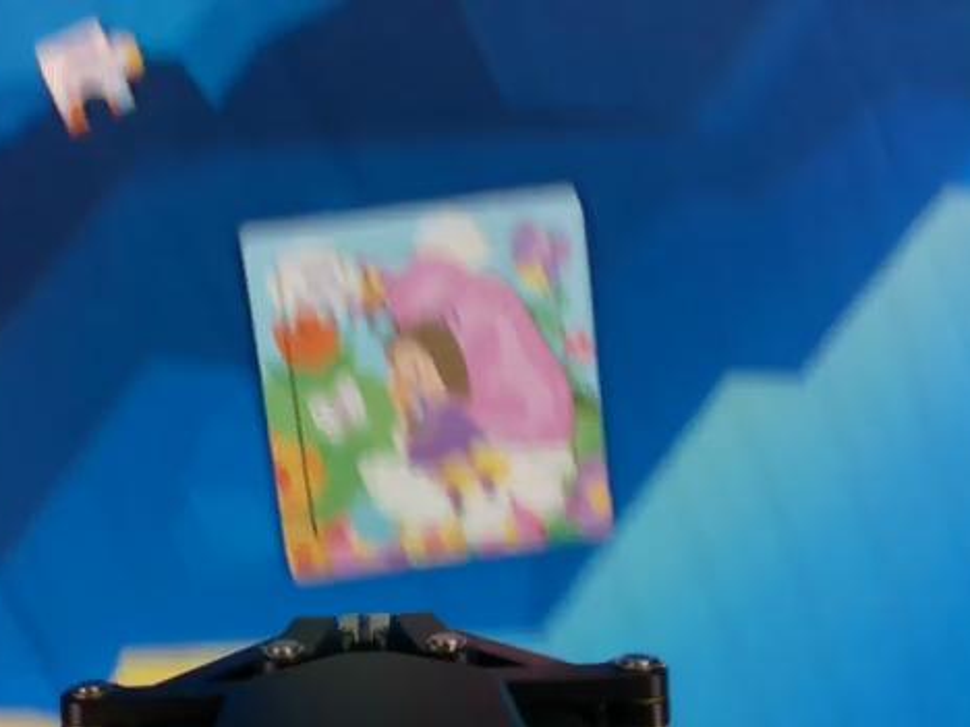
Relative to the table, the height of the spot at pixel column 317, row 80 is 0.0 centimeters.
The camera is 37.3 centimeters above the table.
